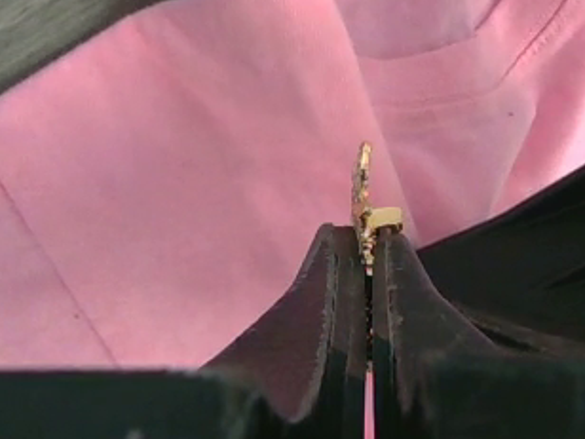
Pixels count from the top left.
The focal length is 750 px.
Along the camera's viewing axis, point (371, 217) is 5.7 inches out.
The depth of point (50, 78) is 6.6 inches.
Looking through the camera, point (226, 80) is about 7.3 inches away.
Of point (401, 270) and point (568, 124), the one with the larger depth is point (568, 124).
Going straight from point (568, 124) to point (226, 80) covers 6.1 inches.
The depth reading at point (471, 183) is 9.6 inches.
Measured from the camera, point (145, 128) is 7.2 inches away.
